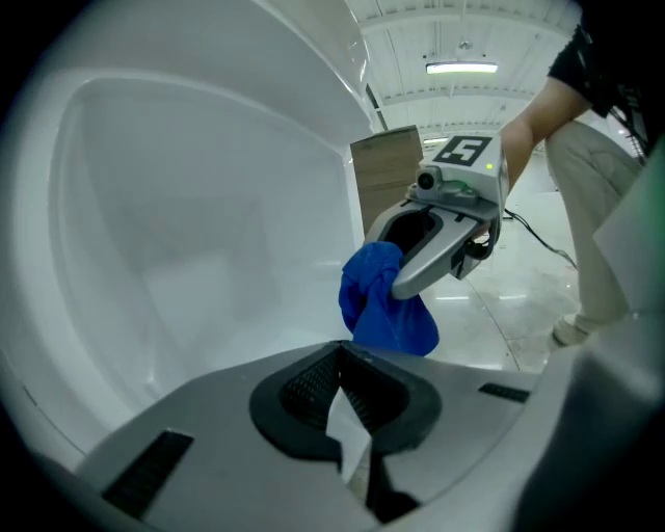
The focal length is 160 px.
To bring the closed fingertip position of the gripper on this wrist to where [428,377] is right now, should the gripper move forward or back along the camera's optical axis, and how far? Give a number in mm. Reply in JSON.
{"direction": "back", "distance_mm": 57}

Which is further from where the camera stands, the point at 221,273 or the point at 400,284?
the point at 221,273

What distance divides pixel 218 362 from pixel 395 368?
25.3 centimetres

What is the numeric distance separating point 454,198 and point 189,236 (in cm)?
30.8

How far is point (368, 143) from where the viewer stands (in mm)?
724

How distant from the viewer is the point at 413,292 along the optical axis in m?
0.11

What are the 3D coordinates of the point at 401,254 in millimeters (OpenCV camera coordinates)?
(54, -9, 120)

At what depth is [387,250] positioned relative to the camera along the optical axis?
11.4 cm

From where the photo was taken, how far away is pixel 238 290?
0.23m

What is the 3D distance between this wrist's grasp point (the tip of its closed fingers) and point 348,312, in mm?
19

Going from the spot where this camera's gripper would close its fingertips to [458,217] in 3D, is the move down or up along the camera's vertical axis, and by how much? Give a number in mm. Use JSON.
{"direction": "up", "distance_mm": 96}

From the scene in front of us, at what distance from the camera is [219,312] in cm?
19.8

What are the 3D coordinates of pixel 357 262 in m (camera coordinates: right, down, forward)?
(0.018, -0.002, 0.118)

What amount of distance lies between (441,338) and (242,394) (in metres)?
0.41

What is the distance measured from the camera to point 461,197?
113 millimetres

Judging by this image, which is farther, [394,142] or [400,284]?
[394,142]

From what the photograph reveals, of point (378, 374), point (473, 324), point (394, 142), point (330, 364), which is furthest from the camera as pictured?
point (394, 142)

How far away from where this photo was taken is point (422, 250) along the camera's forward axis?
4.52 inches

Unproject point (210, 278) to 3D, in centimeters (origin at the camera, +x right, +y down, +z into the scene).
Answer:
(-17.6, 2.0, 18.9)

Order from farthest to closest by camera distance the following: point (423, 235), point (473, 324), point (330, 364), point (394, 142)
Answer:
point (394, 142) → point (473, 324) → point (423, 235) → point (330, 364)

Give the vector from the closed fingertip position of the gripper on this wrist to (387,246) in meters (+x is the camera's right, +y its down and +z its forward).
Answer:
(0.033, -0.067, 0.007)

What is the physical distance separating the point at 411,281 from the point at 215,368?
281 millimetres

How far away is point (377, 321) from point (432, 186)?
14.2cm

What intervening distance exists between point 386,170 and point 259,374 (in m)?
0.92

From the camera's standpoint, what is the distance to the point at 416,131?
599mm

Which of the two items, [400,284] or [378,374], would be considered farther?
[400,284]

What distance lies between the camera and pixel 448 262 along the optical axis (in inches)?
4.28
